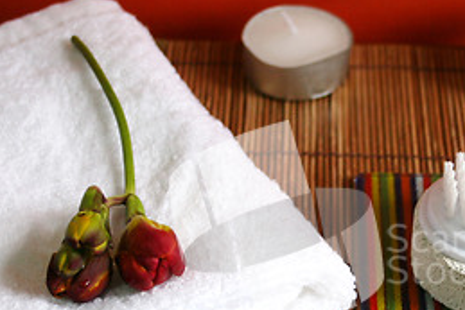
Before I do anything, I need to know how wide the tealight candle seen at (297, 52) is. [centimetres]
3.7 cm
